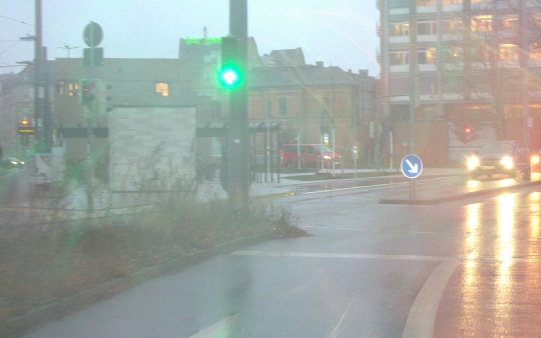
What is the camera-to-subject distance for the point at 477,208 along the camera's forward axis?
1100 inches

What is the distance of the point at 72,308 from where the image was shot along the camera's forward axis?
9857mm

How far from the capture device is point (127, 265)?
39.2 ft

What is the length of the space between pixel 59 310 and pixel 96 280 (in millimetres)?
1170

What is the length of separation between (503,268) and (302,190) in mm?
5410

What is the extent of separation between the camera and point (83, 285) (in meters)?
10.5

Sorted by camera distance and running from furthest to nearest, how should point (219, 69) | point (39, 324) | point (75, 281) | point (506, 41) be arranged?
point (506, 41) → point (219, 69) → point (75, 281) → point (39, 324)

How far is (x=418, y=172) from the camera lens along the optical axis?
92.8ft

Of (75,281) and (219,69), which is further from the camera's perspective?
(219,69)

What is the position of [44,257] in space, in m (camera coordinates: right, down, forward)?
(-2.10, 0.82, 10.36)

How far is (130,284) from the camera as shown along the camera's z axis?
453 inches

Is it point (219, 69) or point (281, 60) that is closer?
point (219, 69)

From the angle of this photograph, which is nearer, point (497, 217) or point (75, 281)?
point (75, 281)

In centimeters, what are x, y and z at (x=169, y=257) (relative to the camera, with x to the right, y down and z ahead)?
(-121, 105, 1331)

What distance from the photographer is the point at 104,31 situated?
2661 centimetres

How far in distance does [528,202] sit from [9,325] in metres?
21.0

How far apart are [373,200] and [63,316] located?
1932cm

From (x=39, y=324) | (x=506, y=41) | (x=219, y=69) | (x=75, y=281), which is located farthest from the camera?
(x=506, y=41)

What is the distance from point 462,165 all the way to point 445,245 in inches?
80.6

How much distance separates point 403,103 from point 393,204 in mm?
2560

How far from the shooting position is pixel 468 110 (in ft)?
91.7

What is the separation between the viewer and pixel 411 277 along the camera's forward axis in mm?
28239

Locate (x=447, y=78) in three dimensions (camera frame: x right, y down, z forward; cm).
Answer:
(449, -228, 2803)
